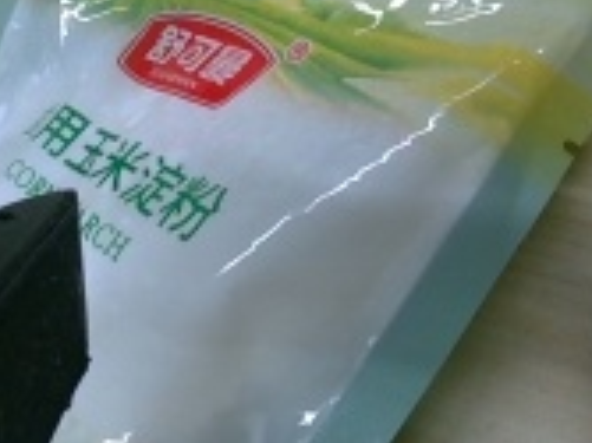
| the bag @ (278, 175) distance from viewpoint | 12.7 centimeters |
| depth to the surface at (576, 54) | 11.8 centimeters |
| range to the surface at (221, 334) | 12.2 centimeters |
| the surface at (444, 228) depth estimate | 11.7 centimeters |
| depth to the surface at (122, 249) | 13.3 centimeters |
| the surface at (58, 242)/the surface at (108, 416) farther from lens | The surface at (108, 416) |
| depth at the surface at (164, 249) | 12.9 centimeters |
